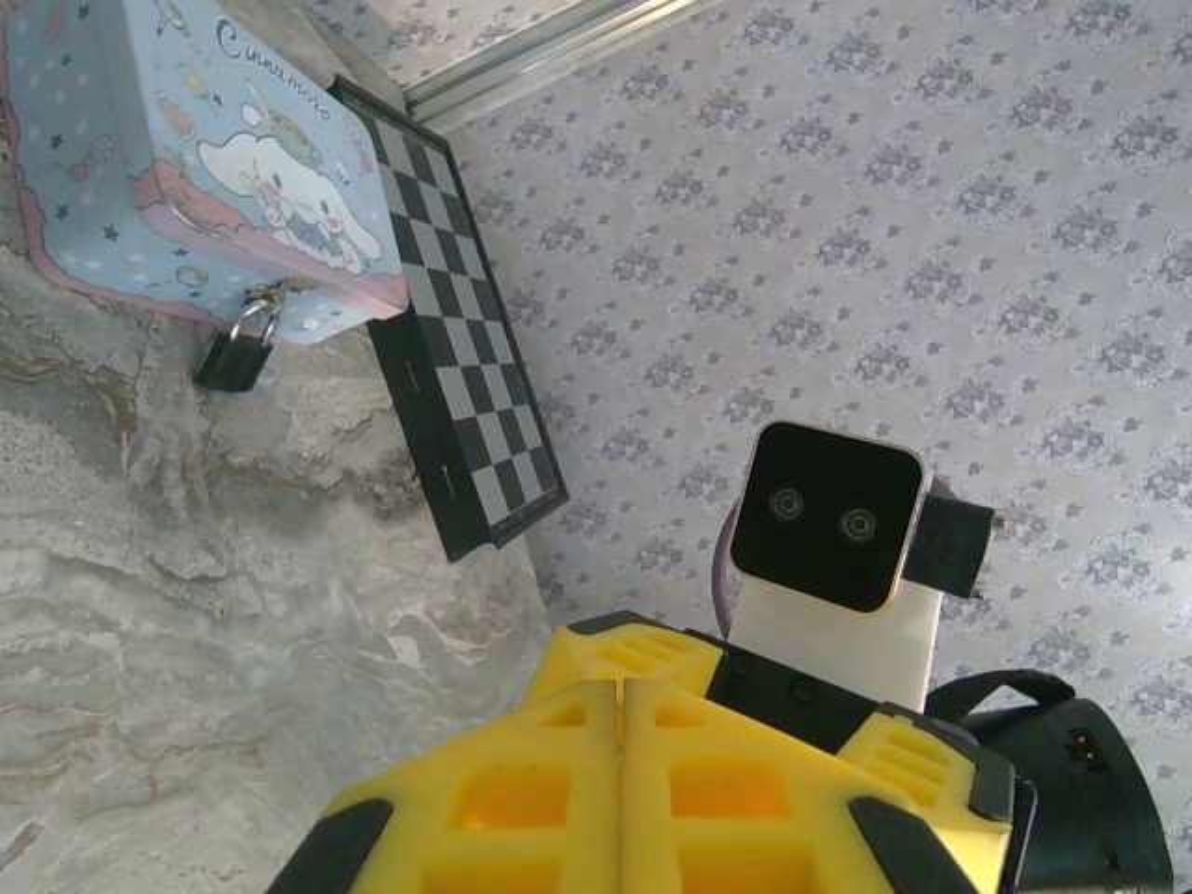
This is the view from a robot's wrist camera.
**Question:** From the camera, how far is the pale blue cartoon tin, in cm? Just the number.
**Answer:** 29.4

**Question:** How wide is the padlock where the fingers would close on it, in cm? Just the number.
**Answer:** 2.6

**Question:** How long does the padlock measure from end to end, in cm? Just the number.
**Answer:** 5.3

